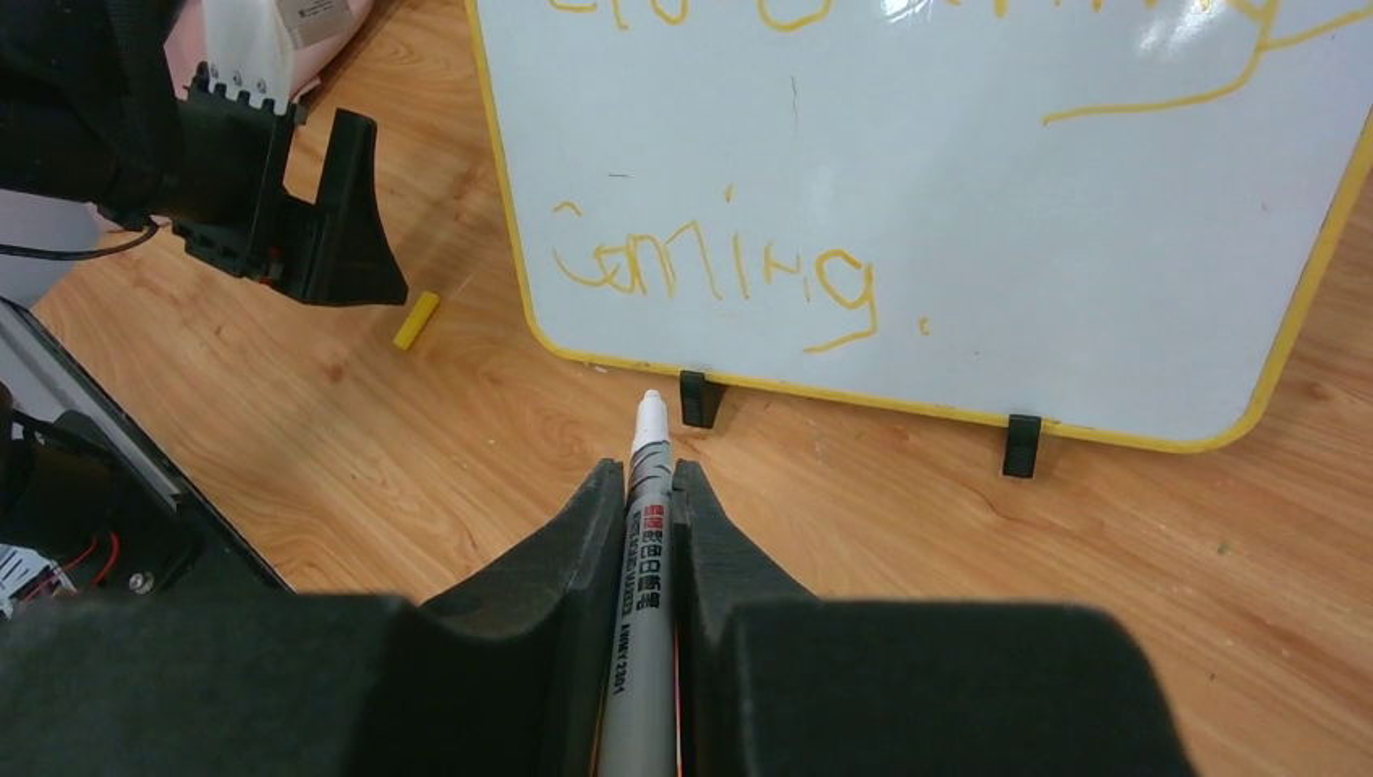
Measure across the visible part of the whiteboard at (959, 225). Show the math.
True size ≈ 34.4 cm
Endpoints: (510, 225), (1341, 225)
Apparent size = 1341 − 510 = 831 px
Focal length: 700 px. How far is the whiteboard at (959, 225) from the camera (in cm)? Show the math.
Distance = focal length × true size ÷ apparent size = 700 × 34.4 ÷ 831 = 29.0 cm
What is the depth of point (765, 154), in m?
0.30
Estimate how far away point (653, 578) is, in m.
0.11
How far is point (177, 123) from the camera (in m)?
0.30
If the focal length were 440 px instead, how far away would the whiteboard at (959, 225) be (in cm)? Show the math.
Distance = focal length × true size ÷ apparent size = 440 × 34.4 ÷ 831 = 18.2 cm
